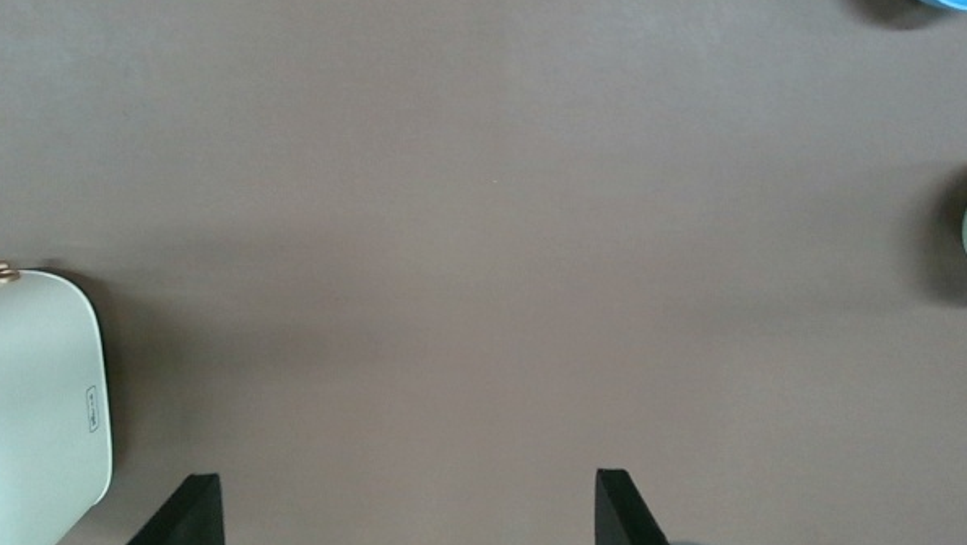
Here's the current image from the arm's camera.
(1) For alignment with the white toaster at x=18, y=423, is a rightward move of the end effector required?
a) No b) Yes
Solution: a
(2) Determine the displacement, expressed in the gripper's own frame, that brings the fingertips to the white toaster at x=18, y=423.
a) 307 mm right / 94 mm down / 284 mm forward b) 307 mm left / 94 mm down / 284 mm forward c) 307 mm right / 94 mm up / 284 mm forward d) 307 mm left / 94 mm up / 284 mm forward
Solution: b
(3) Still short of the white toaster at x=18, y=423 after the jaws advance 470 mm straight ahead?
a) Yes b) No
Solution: b
